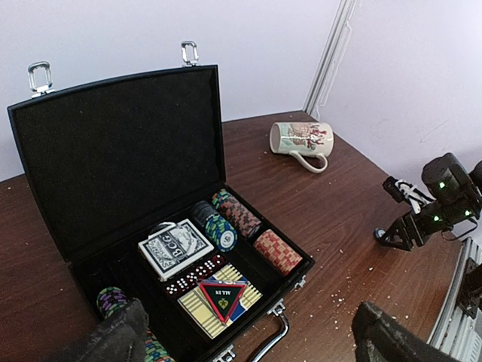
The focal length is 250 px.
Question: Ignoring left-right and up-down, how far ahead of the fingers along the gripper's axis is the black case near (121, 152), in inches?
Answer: 9.0

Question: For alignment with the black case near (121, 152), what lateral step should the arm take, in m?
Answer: 0.168 to the left

